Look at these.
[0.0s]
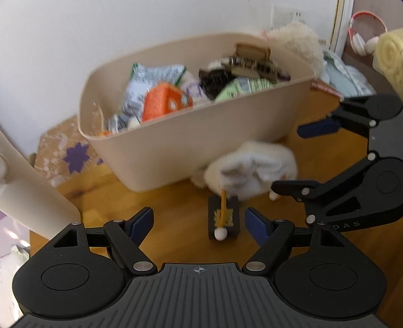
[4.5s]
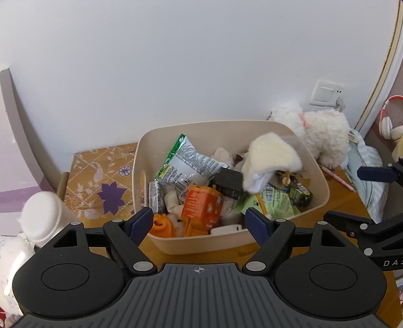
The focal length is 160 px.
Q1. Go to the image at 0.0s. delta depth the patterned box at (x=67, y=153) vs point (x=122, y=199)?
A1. Approximately 4.1 centimetres

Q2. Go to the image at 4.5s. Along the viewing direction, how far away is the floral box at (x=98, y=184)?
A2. Approximately 31.1 centimetres

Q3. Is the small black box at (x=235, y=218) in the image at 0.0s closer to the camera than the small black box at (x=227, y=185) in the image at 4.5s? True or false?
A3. True

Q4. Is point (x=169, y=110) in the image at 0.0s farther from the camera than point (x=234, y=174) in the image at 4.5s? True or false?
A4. False

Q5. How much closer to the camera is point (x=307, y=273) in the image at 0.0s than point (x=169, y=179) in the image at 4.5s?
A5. 22.8 centimetres

